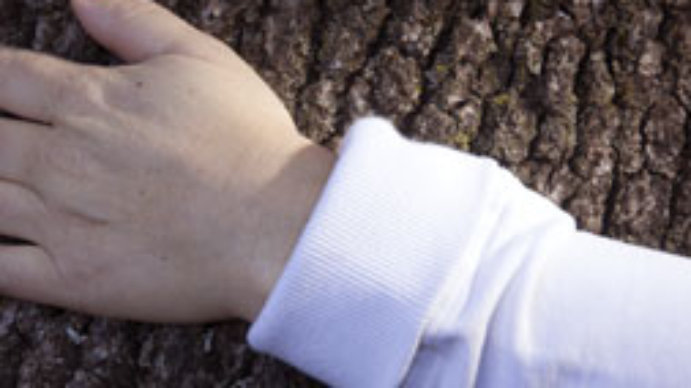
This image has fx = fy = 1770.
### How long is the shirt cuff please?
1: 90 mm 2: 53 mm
1

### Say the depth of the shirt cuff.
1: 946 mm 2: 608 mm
2

